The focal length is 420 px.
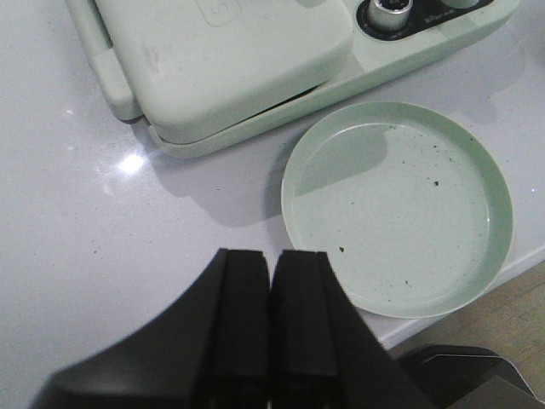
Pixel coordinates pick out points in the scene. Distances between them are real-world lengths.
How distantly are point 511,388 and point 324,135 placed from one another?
2.394 ft

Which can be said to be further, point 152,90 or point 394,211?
point 394,211

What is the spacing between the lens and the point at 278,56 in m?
0.295

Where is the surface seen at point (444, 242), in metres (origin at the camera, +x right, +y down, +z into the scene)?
(0.138, 0.046, 0.339)

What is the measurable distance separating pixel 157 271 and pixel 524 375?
3.383 feet

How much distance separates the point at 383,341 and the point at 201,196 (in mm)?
186

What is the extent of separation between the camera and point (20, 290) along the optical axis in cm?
32.7

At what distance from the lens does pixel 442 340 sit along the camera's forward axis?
1.030m

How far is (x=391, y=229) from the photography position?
0.343m

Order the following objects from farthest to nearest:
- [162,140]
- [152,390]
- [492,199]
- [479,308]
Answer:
[479,308]
[492,199]
[162,140]
[152,390]

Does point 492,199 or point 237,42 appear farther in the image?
point 492,199

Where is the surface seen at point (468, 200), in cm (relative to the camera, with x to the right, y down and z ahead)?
(16.4, 1.3, 35.3)

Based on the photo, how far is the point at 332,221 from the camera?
0.345 meters

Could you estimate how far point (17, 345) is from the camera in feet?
1.024

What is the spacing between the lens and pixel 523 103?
397 millimetres

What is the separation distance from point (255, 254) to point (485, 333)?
111.9cm

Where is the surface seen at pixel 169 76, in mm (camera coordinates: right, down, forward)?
(-72, -76, 294)

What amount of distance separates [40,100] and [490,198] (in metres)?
0.411

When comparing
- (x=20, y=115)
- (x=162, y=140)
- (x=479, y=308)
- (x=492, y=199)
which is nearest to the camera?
(x=162, y=140)

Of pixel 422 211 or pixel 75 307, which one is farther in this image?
pixel 422 211

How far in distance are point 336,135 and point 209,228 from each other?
13.9 cm

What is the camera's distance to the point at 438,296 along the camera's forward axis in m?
0.323

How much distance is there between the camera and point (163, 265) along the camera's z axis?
33.6 cm
